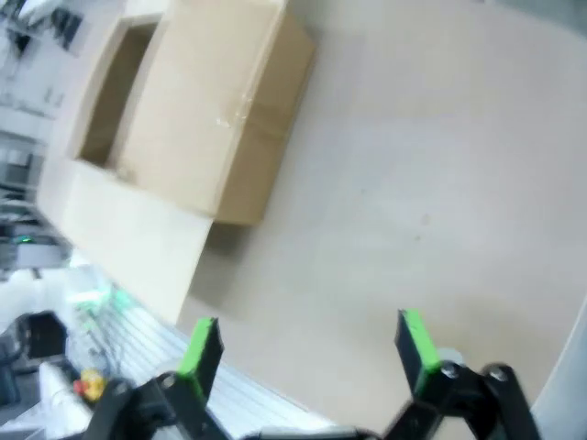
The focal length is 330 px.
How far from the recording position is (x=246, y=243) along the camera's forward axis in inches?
17.33

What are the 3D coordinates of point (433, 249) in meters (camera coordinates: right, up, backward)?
(0.152, -0.025, -0.342)

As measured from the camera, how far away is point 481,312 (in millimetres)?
314

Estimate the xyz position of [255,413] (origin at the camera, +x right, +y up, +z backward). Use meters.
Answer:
(-0.075, -0.361, -0.569)

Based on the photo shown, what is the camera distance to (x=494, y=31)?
31.3cm

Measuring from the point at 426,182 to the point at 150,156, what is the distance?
0.992 ft

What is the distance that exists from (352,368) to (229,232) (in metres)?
0.24

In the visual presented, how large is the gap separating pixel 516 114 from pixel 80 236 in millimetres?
632

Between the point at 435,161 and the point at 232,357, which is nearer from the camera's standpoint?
the point at 435,161

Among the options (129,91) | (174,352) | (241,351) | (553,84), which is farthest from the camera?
(174,352)

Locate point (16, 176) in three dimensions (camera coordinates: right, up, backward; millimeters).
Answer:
(-2013, 368, -1781)

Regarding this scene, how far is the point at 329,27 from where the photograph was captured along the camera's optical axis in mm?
402

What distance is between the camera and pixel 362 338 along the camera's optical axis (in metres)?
0.37

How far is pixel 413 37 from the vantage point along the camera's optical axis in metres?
0.36

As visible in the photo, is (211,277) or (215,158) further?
(211,277)

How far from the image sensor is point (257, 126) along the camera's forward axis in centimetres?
35.0

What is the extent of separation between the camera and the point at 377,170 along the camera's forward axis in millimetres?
372

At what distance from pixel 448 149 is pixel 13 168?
262.5 cm

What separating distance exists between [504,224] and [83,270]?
93.7 centimetres

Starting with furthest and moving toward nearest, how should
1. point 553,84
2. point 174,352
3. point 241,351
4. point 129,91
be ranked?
1. point 174,352
2. point 129,91
3. point 241,351
4. point 553,84

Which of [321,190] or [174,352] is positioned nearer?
[321,190]

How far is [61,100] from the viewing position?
2.332ft

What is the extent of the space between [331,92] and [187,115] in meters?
0.19
